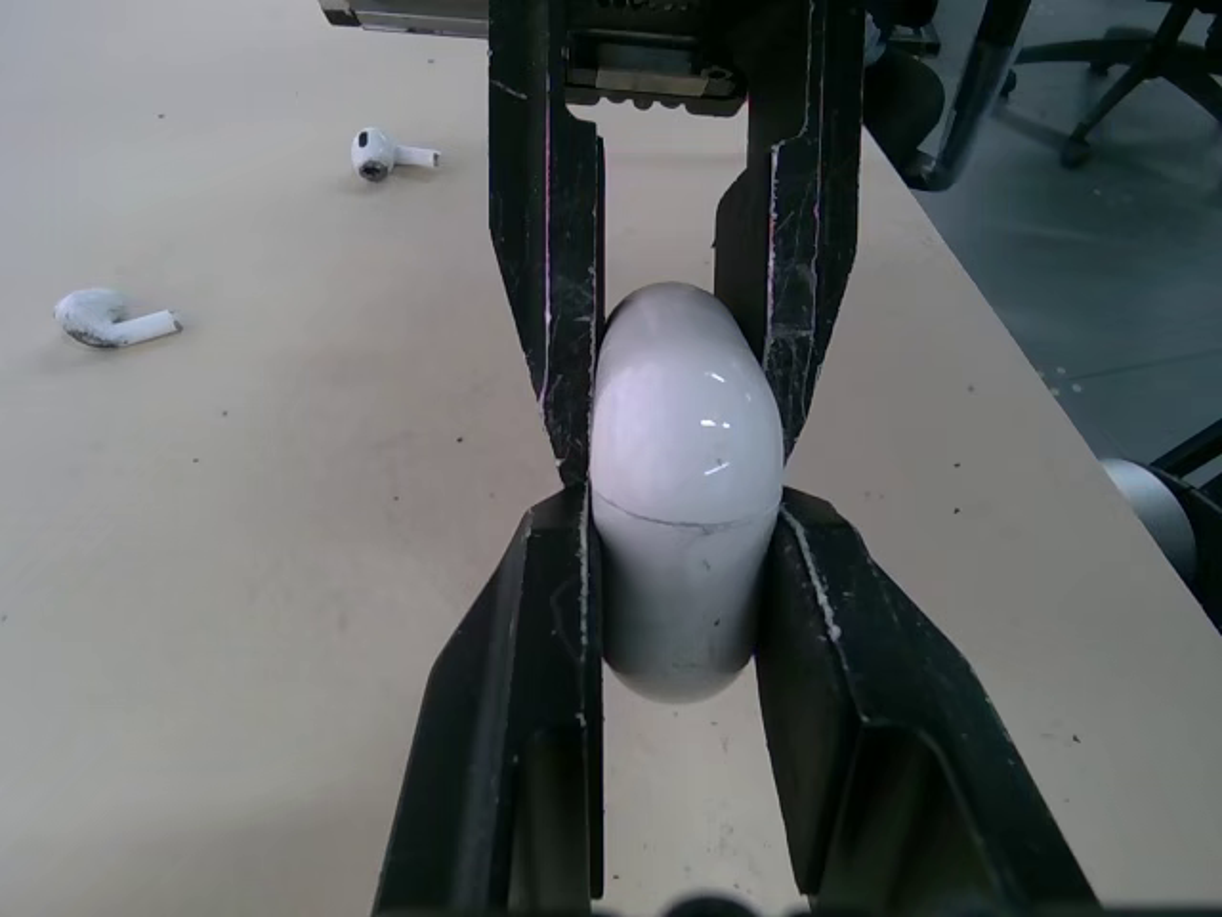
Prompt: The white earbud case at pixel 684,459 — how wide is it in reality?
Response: 0.019 meters

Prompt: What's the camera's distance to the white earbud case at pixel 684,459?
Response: 0.071 meters

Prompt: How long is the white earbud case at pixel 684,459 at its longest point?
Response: 0.050 meters

